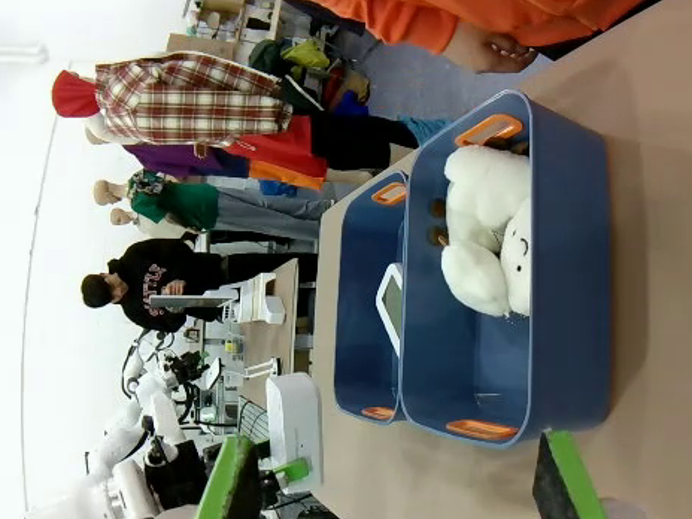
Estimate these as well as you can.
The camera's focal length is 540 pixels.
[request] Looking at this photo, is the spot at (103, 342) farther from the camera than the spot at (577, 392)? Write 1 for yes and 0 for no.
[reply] 1
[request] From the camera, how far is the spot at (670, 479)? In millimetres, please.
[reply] approx. 309 mm
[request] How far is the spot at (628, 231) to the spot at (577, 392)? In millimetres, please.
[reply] approx. 135 mm
